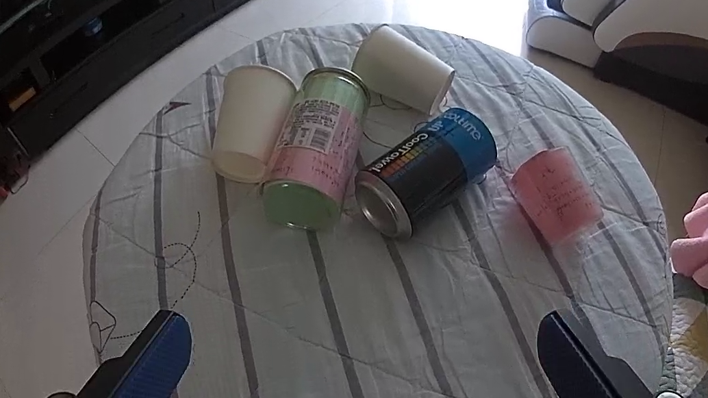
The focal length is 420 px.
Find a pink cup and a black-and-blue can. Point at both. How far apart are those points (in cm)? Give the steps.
Pink cup: pixel (554, 199), depth: about 30.9 cm
Black-and-blue can: pixel (426, 170), depth: about 31.0 cm
Difference in the image plane: about 10.7 cm
Depth difference = 31.0 - 30.9 = 0.1 cm
Distance = sqrt(difference in the image plane^2 + depth difference^2) = sqrt(10.7^2 + 0.1^2) = 10.7 cm
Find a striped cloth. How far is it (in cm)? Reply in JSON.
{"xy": [371, 358], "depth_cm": 28.3}
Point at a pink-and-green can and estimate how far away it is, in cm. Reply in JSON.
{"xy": [318, 149], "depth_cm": 31.4}
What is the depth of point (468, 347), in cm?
28.7
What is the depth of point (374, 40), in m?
0.392
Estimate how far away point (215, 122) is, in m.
0.412
